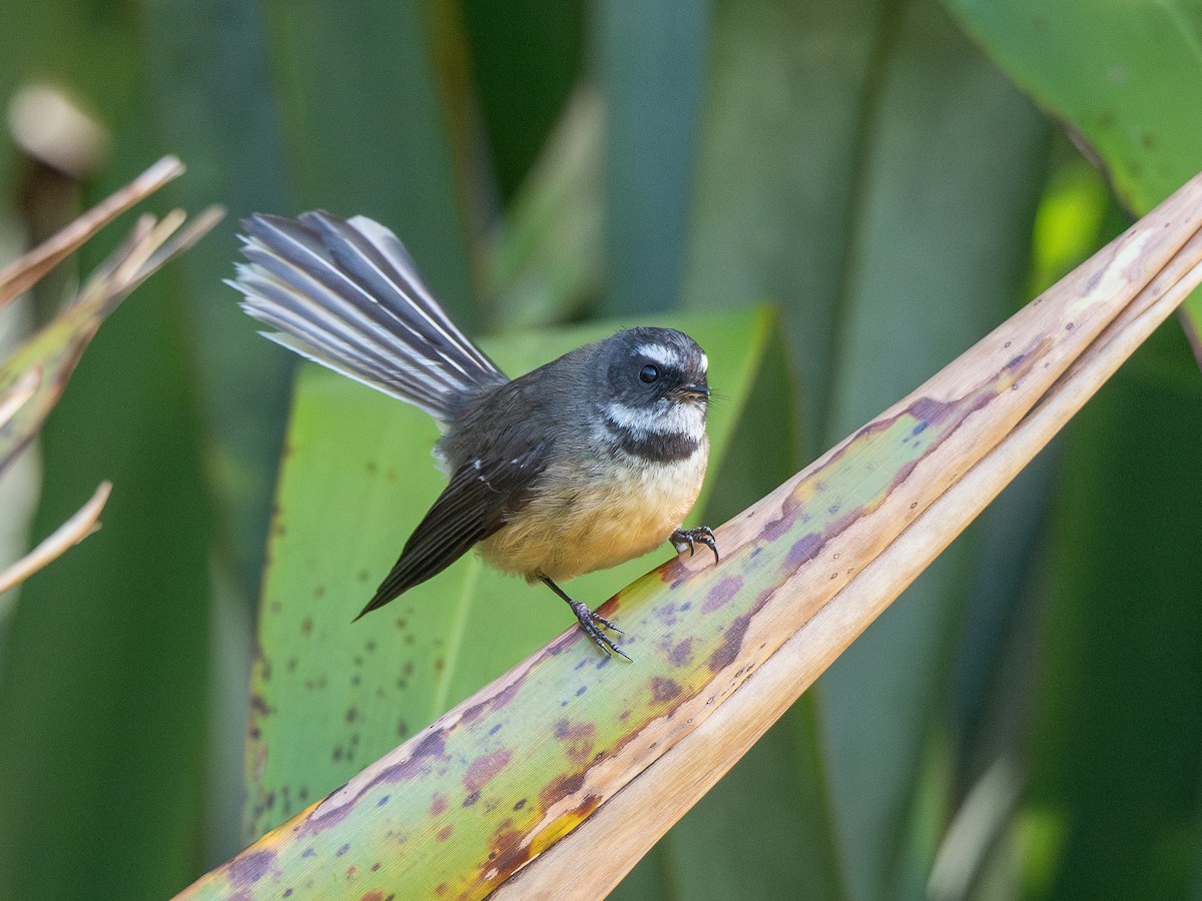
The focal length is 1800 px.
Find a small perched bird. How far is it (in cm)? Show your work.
Pixel: (499, 431)
Edge pixels: (242, 240), (715, 558)
Apparent span = sqrt((715 - 242)^2 + (558 - 240)^2) = 570 px
True span ≈ 13.0 cm
Depth = focal length * true span / apparent span = 1800 * 13.0 / 570 = 41.1 cm
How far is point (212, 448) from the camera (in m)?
0.444
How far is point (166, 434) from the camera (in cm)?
43.9
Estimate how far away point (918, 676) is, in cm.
42.0
